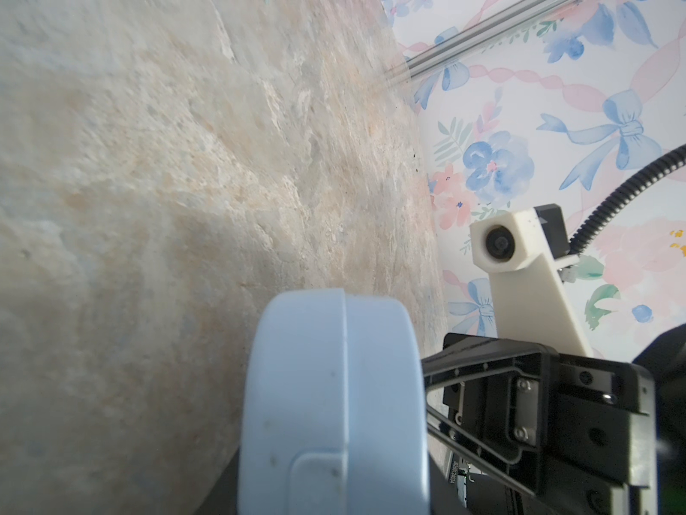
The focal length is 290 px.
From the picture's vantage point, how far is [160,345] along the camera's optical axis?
0.089 metres

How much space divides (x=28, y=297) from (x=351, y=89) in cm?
30.0

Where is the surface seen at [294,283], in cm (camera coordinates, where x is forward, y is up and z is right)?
(15.8, -1.4, -2.7)

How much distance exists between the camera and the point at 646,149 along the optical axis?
56.9cm

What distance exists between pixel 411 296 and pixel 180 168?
0.323 meters

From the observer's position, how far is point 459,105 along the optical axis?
719 millimetres

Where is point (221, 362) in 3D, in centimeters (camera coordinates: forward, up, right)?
(10.8, -3.8, -4.7)

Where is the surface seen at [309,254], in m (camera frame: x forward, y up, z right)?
(0.177, 0.001, -0.021)

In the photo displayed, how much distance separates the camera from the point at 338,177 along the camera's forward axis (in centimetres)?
23.3

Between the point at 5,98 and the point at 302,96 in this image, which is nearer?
the point at 5,98

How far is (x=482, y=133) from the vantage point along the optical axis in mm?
697

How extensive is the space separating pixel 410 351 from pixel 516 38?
85.7 cm

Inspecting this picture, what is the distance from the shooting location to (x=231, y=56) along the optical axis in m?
0.143

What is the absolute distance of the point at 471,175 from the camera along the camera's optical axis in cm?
70.5

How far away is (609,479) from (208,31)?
0.819ft

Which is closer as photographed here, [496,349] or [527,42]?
[496,349]

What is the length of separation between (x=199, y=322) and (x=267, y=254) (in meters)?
0.049

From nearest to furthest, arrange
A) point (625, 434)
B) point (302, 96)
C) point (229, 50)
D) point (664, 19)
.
1. point (625, 434)
2. point (229, 50)
3. point (302, 96)
4. point (664, 19)

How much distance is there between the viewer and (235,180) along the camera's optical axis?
5.15 inches

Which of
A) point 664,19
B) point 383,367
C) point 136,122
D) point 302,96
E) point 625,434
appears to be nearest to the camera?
point 383,367

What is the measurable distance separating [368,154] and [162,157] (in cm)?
24.2

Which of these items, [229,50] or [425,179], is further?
[425,179]

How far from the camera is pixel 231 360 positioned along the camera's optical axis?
4.43 inches
